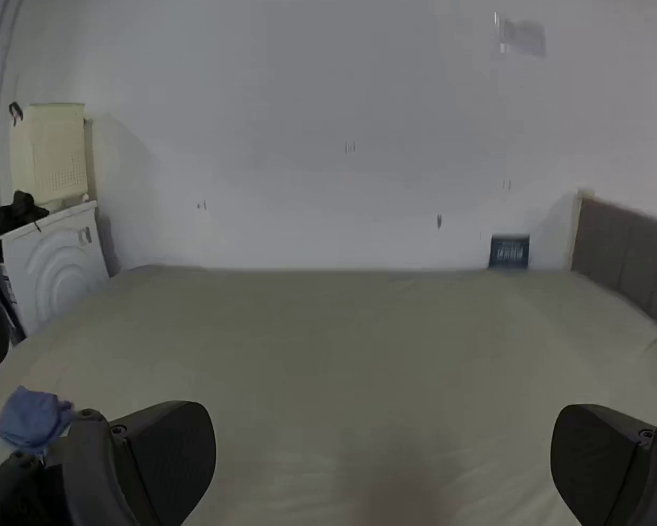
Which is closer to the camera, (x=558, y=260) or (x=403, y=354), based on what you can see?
(x=403, y=354)

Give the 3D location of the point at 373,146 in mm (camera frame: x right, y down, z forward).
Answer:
(153, -422, 1038)

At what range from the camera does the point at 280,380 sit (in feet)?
1.793

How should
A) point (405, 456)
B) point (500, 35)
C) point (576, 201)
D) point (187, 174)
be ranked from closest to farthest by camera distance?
1. point (405, 456)
2. point (500, 35)
3. point (576, 201)
4. point (187, 174)

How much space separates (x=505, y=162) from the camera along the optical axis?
965 mm

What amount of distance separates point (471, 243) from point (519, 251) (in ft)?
0.662

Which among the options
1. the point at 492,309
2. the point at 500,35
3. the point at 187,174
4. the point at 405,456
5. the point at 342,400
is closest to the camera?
the point at 405,456

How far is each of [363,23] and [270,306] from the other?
0.998 metres

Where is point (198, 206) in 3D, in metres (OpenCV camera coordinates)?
(-0.575, -0.238, 1.247)

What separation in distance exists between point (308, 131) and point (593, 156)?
115.5 centimetres

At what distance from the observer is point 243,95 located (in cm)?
103.0

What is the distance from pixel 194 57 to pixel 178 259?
900mm

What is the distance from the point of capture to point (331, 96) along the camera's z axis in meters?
0.986

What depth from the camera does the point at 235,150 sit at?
112.2 centimetres

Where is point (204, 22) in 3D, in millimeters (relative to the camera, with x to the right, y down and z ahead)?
(-557, -944, 918)

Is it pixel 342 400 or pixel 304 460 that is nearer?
pixel 304 460

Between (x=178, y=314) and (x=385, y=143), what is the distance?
0.888 meters

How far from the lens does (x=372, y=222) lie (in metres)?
1.154

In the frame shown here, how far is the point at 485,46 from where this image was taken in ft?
2.638

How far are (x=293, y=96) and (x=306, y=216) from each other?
18.23 inches

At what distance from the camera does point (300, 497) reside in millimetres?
333

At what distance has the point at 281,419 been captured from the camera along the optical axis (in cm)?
46.4

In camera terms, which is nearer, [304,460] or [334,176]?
[304,460]
